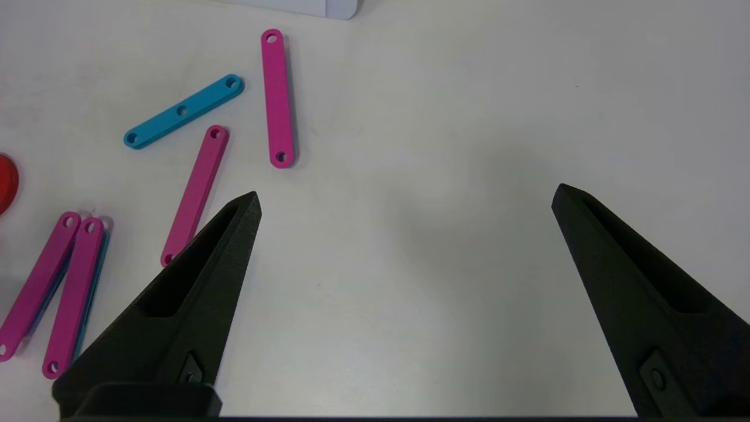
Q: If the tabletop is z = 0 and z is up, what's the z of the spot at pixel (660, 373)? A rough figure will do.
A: Around 212 millimetres.
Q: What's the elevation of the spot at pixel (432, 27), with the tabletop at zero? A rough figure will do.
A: Around 0 millimetres.
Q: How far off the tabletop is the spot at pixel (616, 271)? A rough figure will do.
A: Around 202 millimetres.
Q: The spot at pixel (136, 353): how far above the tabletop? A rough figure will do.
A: Around 230 millimetres.
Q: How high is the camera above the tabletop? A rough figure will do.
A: Around 298 millimetres.
